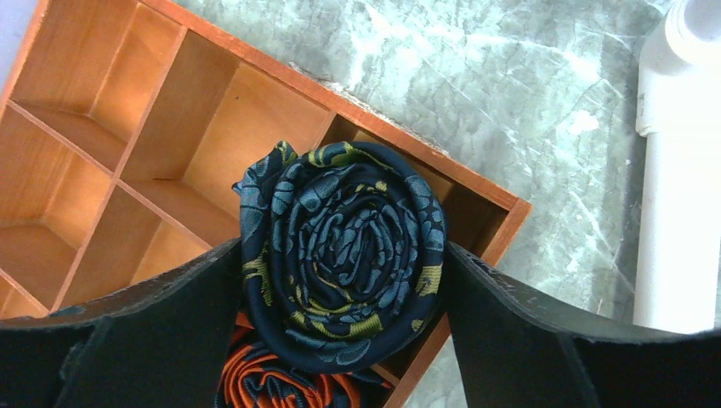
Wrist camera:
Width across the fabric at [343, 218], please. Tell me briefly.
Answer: 0.065 m
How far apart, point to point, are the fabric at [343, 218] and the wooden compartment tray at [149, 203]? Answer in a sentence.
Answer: It comes to 0.112 m.
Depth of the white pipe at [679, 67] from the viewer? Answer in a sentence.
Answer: I'd say 0.135 m.
